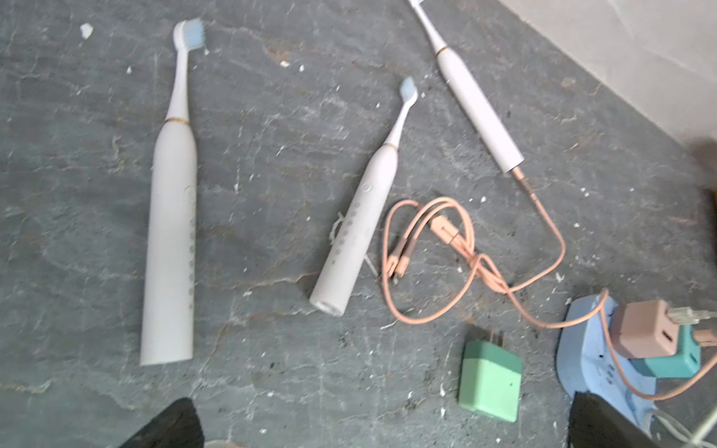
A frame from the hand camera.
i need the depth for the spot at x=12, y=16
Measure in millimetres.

248 millimetres.

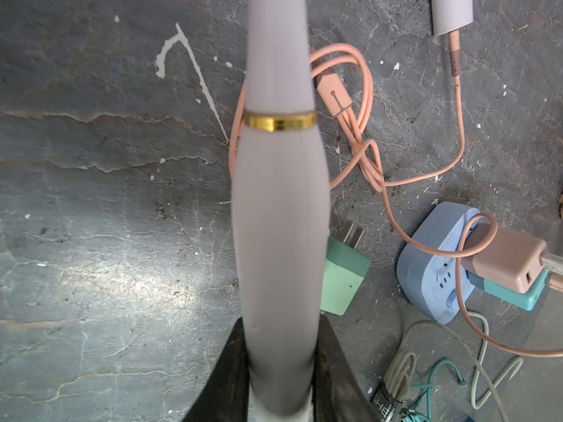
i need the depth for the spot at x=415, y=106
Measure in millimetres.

196 millimetres.

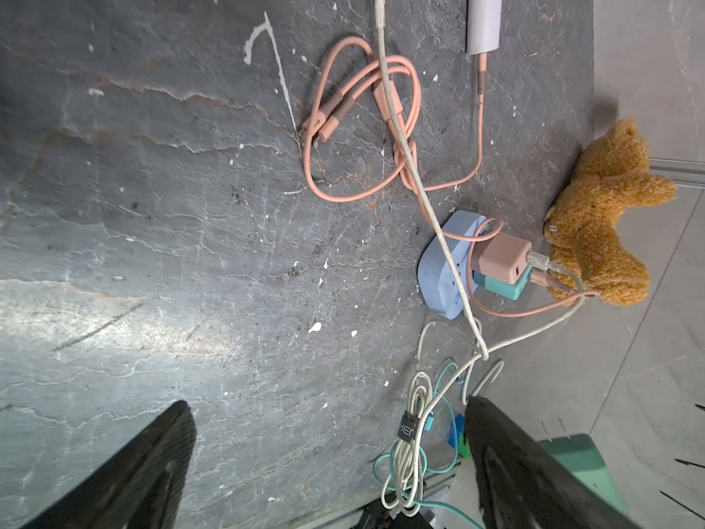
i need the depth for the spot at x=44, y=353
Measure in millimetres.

124 millimetres.

